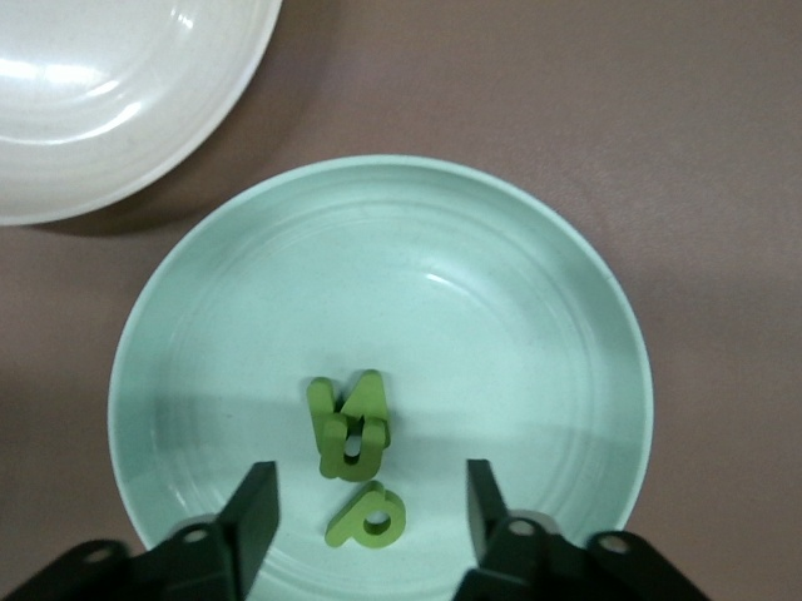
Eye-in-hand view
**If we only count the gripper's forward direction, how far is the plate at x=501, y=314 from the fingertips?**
Roughly 1.4 inches.

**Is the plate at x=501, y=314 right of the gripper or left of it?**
Right.

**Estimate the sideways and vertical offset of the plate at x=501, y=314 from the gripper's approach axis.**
Right: 2.0 inches and up: 2.0 inches.

